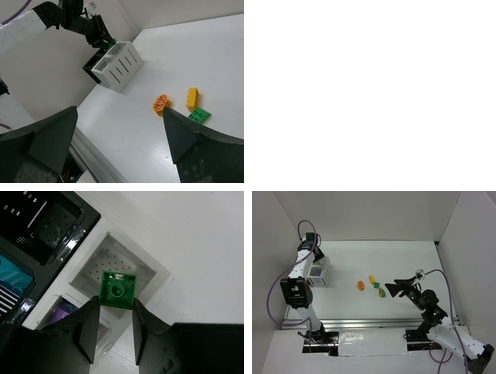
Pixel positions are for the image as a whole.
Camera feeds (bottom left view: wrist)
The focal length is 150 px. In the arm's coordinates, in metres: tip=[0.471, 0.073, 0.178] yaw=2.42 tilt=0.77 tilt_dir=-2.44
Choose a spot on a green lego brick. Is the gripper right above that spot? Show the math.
Green lego brick: at (117, 289)
Going straight down, the gripper lands at: (116, 300)
Error right in the image: about 0.001 m
Error up in the image: about 0.012 m
Image right, in the arm's axes = (cos(yaw), sin(yaw)) = (cos(2.42), sin(2.42)) = (-0.751, 0.661)
Image up, in the arm's axes = (-sin(yaw), cos(yaw)) = (-0.661, -0.751)
Move = error right * image right + error up * image up = 0.001 * (-0.751, 0.661) + 0.012 * (-0.661, -0.751) = (-0.009, -0.008) m
Target = tip + move = (0.471, 0.073) + (-0.009, -0.008) = (0.462, 0.065) m
Length of the move = sqrt((-0.009)^2 + (-0.008)^2) = 0.012 m
Lined up (within 0.02 m)? 0.012 < 0.02, so yes
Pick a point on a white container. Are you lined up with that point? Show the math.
White container: at (149, 268)
Going straight down, the gripper lands at: (116, 300)
Error right in the image: about 0.045 m
Error up in the image: about 0.031 m
Image right, in the arm's axes = (cos(yaw), sin(yaw)) = (cos(2.42), sin(2.42)) = (-0.751, 0.661)
Image up, in the arm's axes = (-sin(yaw), cos(yaw)) = (-0.661, -0.751)
Move = error right * image right + error up * image up = 0.045 * (-0.751, 0.661) + 0.031 * (-0.661, -0.751) = (-0.054, 0.006) m
Target = tip + move = (0.471, 0.073) + (-0.054, 0.006) = (0.417, 0.079) m
Length of the move = sqrt((-0.054)^2 + 0.006^2) = 0.054 m
Lined up (within 0.02 m)? 0.054 >= 0.02, so no
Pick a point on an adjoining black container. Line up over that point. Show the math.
Adjoining black container: at (87, 219)
Going straight down, the gripper lands at: (116, 300)
Error right in the image: about -0.029 m
Error up in the image: about 0.085 m
Image right, in the arm's axes = (cos(yaw), sin(yaw)) = (cos(2.42), sin(2.42)) = (-0.751, 0.661)
Image up, in the arm's axes = (-sin(yaw), cos(yaw)) = (-0.661, -0.751)
Move = error right * image right + error up * image up = -0.029 * (-0.751, 0.661) + 0.085 * (-0.661, -0.751) = (-0.034, -0.083) m
Target = tip + move = (0.471, 0.073) + (-0.034, -0.083) = (0.437, -0.010) m
Length of the move = sqrt((-0.034)^2 + (-0.083)^2) = 0.090 m
Lined up to begin with (within 0.02 m)? 0.090 >= 0.02, so no
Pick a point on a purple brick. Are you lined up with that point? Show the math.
Purple brick: at (62, 308)
Going straight down, the gripper lands at: (116, 300)
Error right in the image: about -0.072 m
Error up in the image: about -0.030 m
Image right, in the arm's axes = (cos(yaw), sin(yaw)) = (cos(2.42), sin(2.42)) = (-0.751, 0.661)
Image up, in the arm's axes = (-sin(yaw), cos(yaw)) = (-0.661, -0.751)
Move = error right * image right + error up * image up = -0.072 * (-0.751, 0.661) + (-0.030) * (-0.661, -0.751) = (0.074, -0.025) m
Target = tip + move = (0.471, 0.073) + (0.074, -0.025) = (0.545, 0.048) m
Length of the move = sqrt(0.074^2 + (-0.025)^2) = 0.078 m
Lined up (within 0.02 m)? 0.078 >= 0.02, so no
